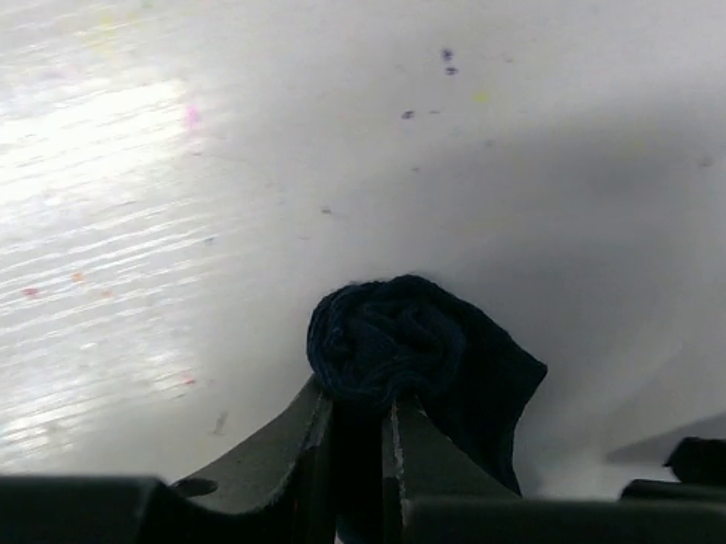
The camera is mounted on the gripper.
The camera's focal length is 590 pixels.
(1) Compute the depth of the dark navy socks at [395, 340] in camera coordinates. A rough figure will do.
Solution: Looks like 0.14 meters.
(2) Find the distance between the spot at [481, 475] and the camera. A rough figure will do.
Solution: 0.08 meters, roughly.
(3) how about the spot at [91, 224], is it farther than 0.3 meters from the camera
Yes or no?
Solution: no
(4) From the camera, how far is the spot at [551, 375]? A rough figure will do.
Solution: Its depth is about 0.16 meters.
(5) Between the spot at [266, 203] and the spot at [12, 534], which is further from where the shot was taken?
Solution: It's the spot at [266, 203].
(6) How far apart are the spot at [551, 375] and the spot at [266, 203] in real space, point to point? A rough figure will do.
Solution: 0.09 meters or so.
